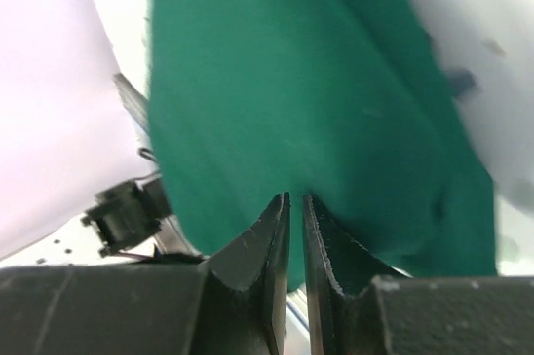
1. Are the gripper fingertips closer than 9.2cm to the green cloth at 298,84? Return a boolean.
True
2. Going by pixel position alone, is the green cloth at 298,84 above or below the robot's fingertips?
Above
